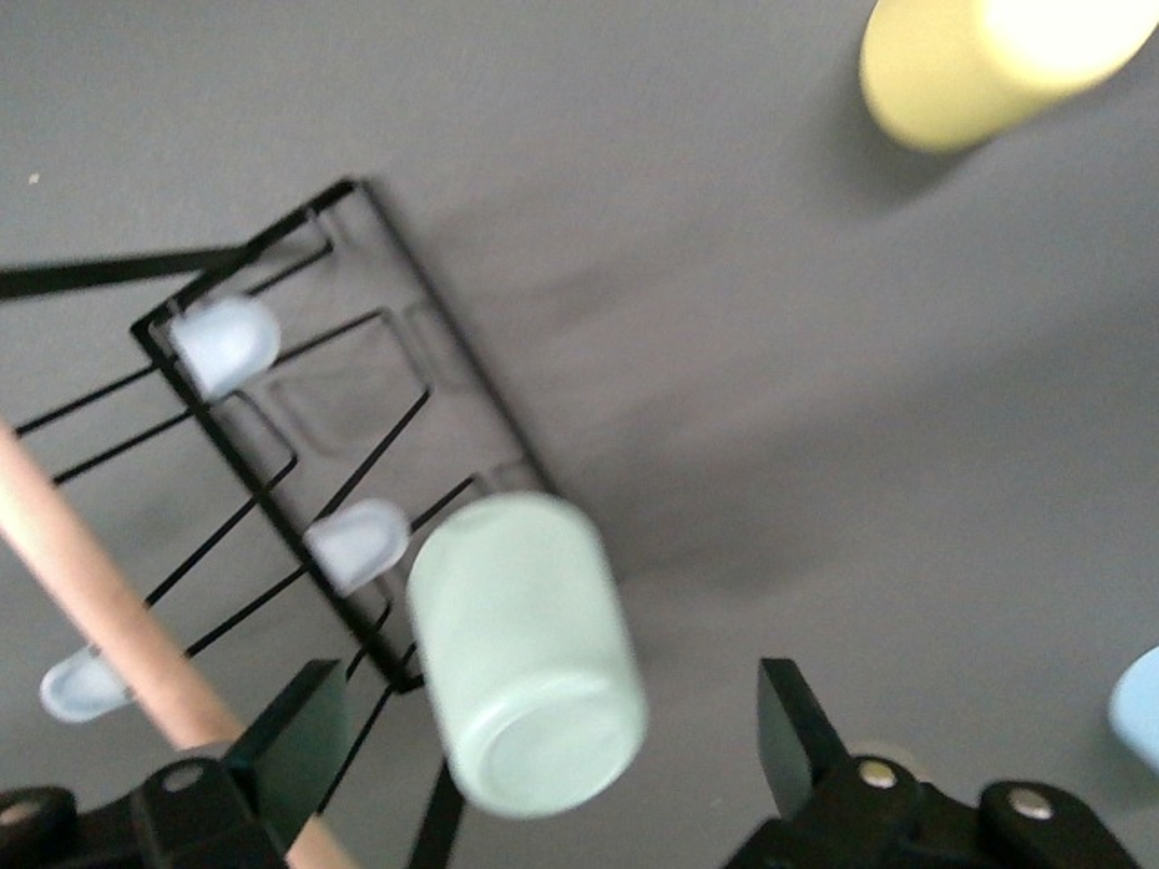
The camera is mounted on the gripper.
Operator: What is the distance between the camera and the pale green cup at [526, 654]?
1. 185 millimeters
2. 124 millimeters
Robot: 1
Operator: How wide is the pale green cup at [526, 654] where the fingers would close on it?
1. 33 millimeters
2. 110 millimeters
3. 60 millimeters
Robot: 3
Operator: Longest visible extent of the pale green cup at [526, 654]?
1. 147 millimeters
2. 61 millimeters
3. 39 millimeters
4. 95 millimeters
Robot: 4
